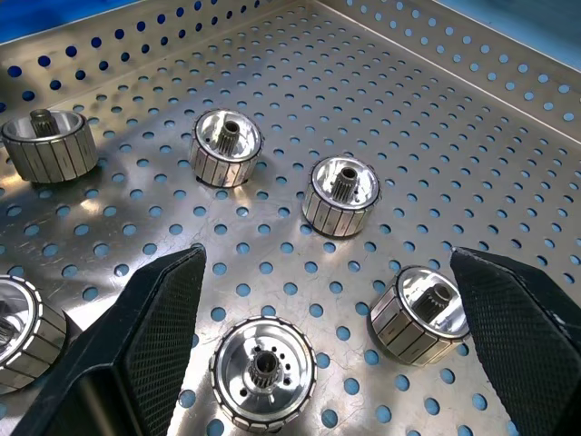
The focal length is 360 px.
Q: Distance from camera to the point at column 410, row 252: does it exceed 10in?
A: No.
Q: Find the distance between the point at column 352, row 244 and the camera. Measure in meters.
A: 0.187
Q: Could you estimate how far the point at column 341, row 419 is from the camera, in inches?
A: 5.6
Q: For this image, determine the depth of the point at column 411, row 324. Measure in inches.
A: 5.5
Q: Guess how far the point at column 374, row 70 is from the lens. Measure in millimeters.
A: 280
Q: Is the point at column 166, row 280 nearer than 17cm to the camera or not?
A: Yes.
